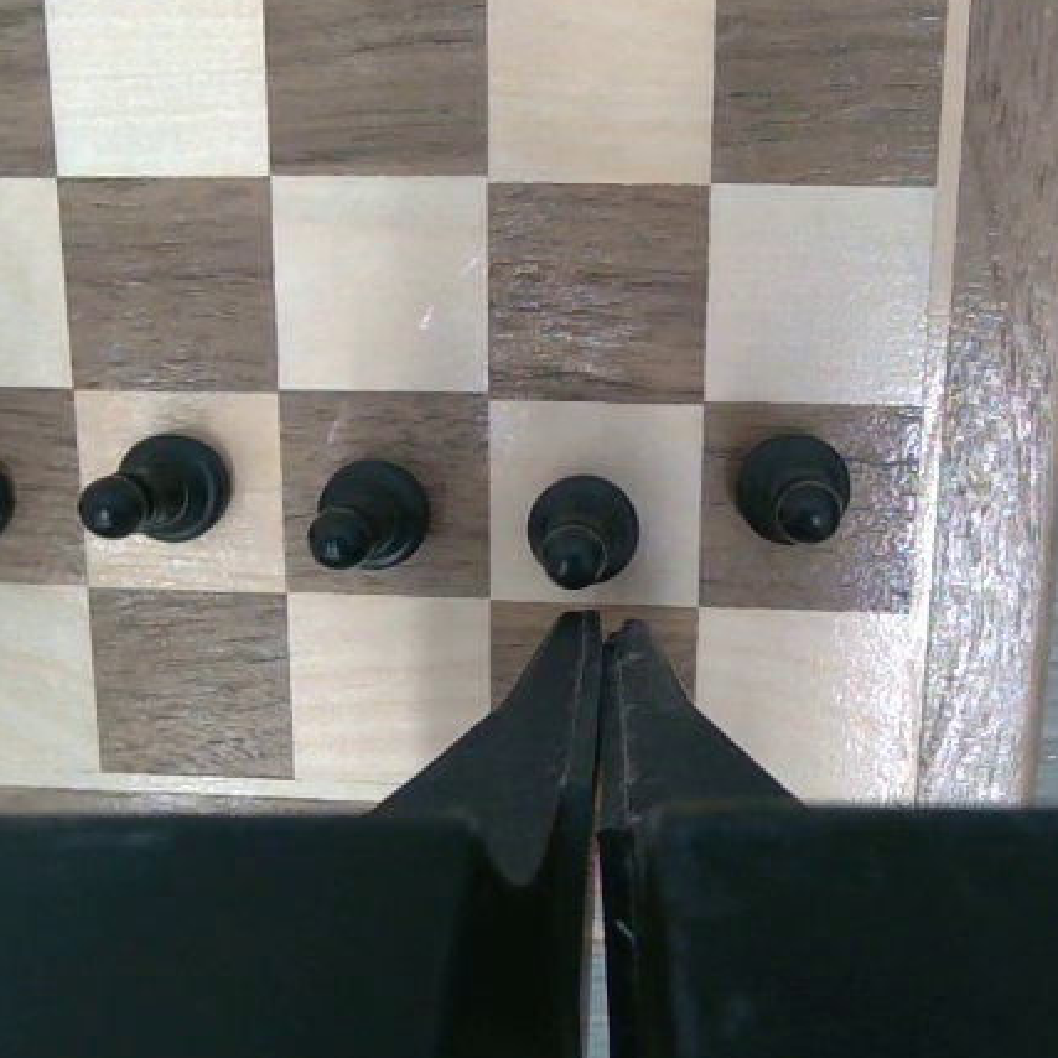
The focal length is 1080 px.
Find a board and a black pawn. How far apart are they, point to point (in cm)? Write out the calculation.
Board: pixel (496, 226), depth ≈ 14.8 cm
Black pawn: pixel (162, 499), depth ≈ 14.7 cm
Gap in the image plane ≈ 5.9 cm
Depth gap = 14.8 − 14.7 = 0.1 cm
Distance = √(gap in the image plane² + depth gap²) = √(5.9² + 0.1²) = 5.9 cm
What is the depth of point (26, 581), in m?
0.160
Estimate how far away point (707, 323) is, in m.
0.150
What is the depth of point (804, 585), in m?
0.155
